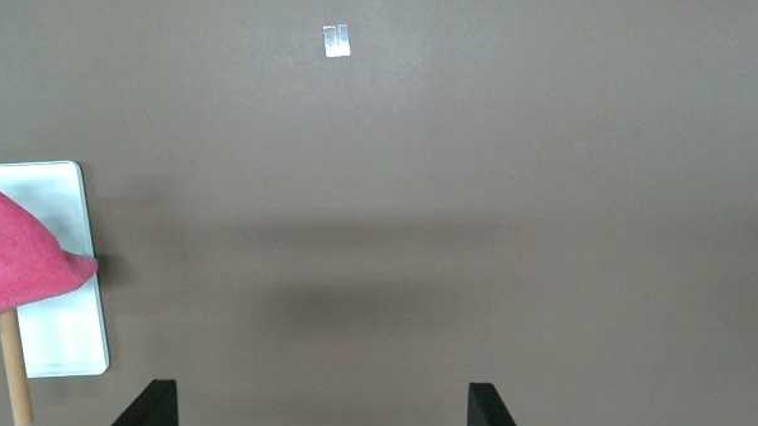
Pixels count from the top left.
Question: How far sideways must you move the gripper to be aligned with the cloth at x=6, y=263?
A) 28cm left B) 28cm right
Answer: A

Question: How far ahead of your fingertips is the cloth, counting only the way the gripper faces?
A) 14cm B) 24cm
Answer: B

